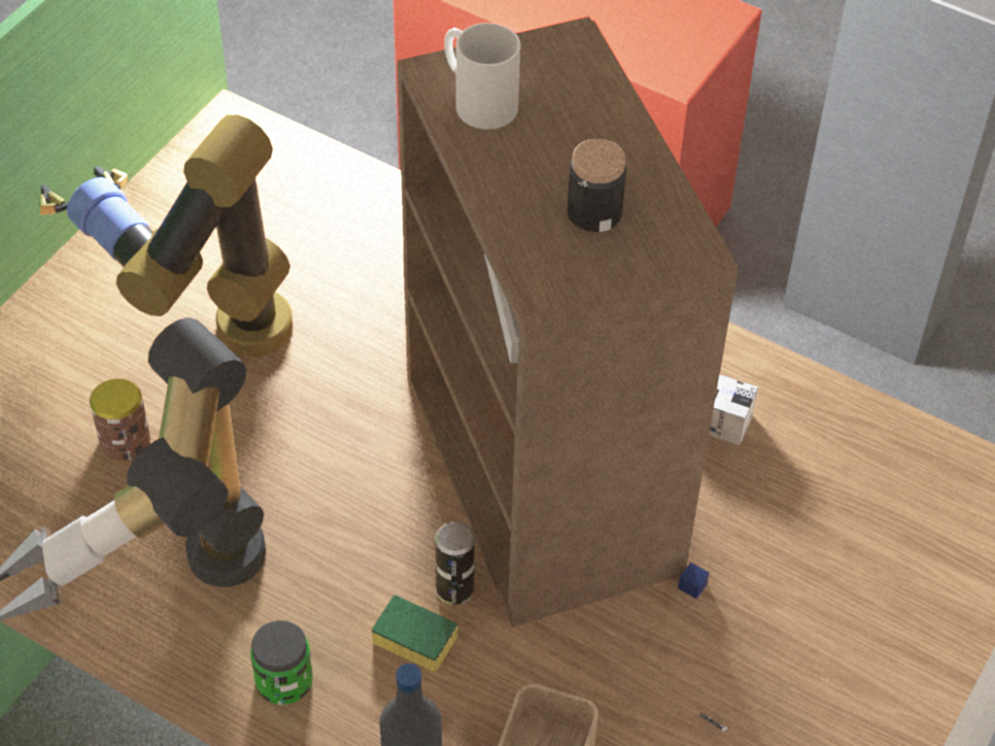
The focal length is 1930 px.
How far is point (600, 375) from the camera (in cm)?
225.9
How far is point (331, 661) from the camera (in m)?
2.605
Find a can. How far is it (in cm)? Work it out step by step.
Location: (455, 562)
Edge pixels: (435, 563), (473, 563)
Span in the image = 473 - 435 = 38 px
Real span ~ 5.1 cm
Depth = focal length * real span / span in the image = 1930 * 5.1 / 38 = 259.0 cm
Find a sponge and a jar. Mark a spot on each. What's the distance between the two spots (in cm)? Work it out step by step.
Sponge: at (414, 632), depth ~ 259.4 cm
Jar: at (597, 186), depth ~ 216.7 cm
Offset in the image plane ~ 60.3 cm
Depth offset = 259.4 - 216.7 = 42.7 cm
Total distance = sqrt(offset in the image plane**2 + depth offset**2) = sqrt(60.3**2 + 42.7**2) = 73.9 cm
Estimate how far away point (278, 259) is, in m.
2.859
